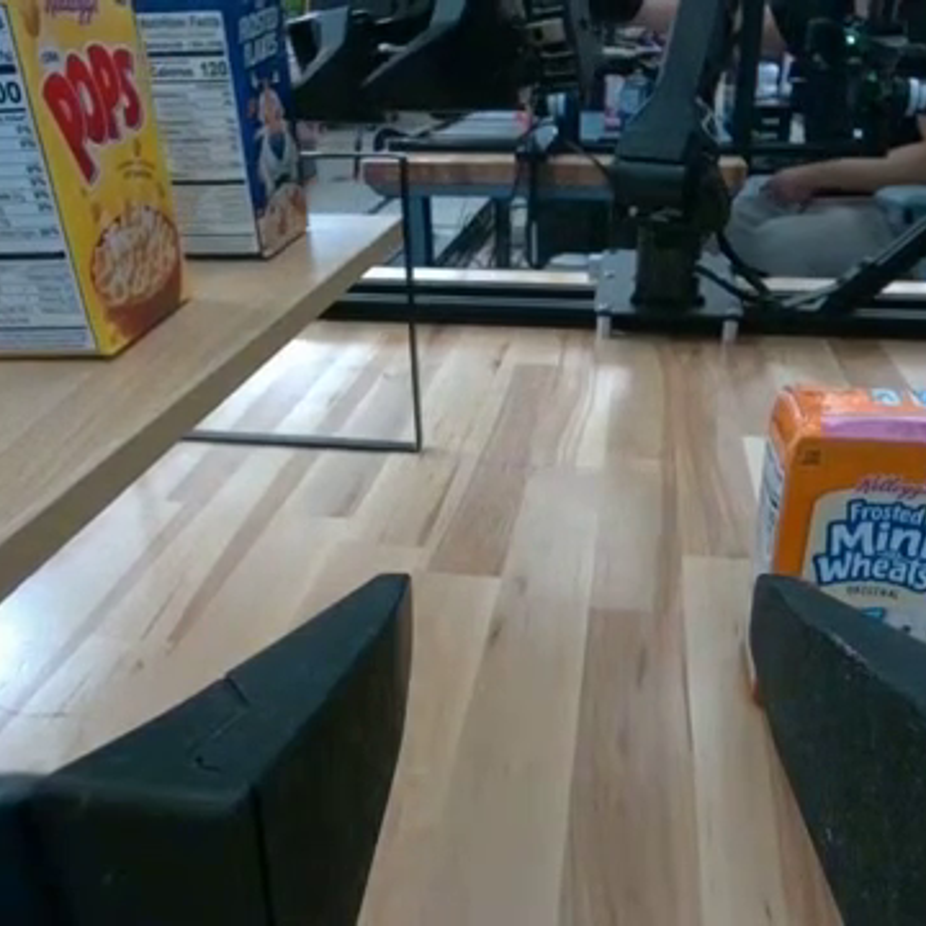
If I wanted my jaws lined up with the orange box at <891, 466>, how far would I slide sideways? Roughly 114 millimeters to the right for the orange box at <891, 466>.
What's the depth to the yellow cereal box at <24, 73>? Its depth is about 226 millimeters.
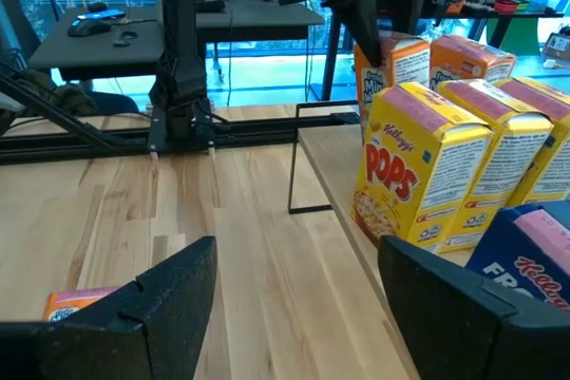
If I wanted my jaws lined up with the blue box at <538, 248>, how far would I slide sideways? Roughly 95 millimeters to the right for the blue box at <538, 248>.
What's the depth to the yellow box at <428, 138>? Its depth is about 210 millimeters.
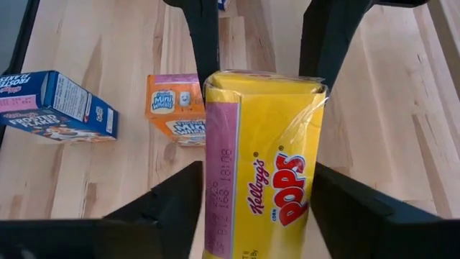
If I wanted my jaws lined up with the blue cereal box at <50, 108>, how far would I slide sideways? Roughly 183 millimeters to the left for the blue cereal box at <50, 108>.
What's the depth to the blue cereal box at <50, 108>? Its depth is about 216 millimeters.
